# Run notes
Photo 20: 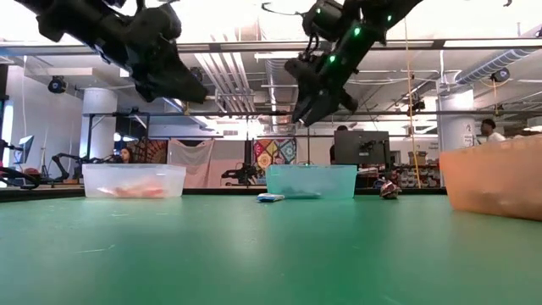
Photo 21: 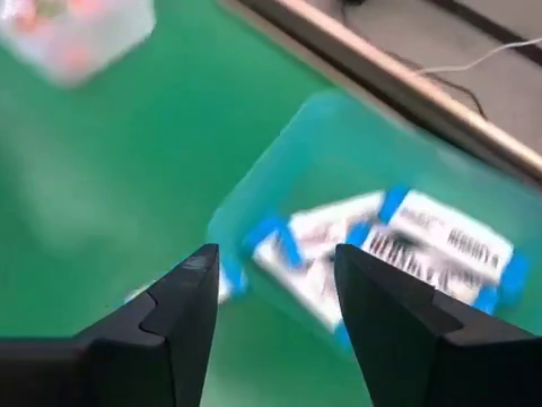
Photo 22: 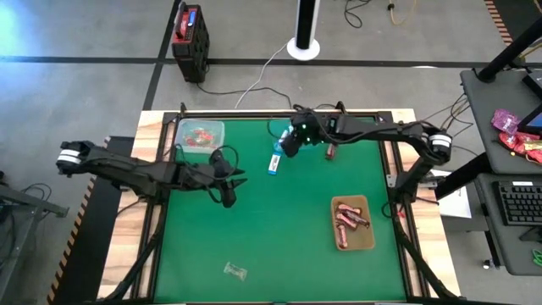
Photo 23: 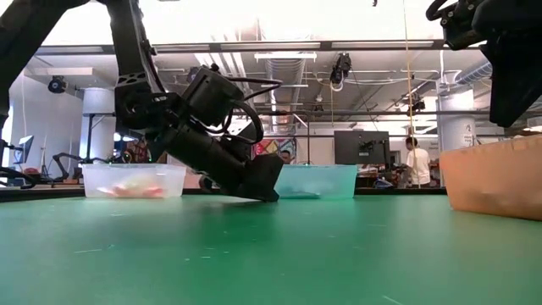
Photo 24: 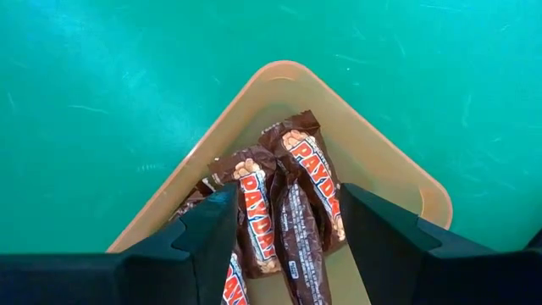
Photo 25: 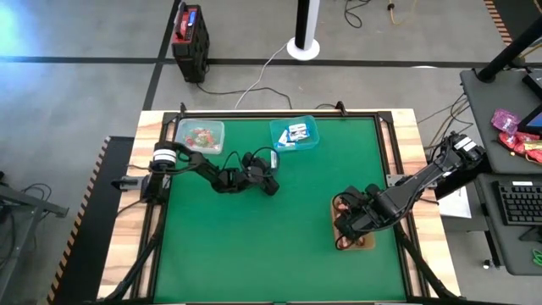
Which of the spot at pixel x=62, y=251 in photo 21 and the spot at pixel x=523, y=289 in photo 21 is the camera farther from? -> The spot at pixel x=62, y=251 in photo 21
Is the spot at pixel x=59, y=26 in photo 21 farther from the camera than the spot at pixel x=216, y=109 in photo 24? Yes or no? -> Yes
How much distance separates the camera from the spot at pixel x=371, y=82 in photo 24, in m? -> Around 0.205 m
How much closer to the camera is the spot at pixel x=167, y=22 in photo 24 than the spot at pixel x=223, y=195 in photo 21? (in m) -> 0.083 m
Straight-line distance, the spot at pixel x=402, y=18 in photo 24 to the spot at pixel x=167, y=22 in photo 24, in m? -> Around 0.173 m
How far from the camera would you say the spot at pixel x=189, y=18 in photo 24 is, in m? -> Around 0.199 m
